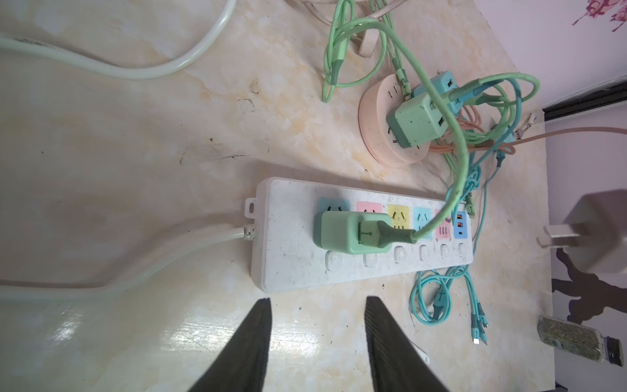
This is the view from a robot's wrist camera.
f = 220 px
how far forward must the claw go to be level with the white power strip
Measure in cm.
6.1 centimeters
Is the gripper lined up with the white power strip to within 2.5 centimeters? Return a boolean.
false
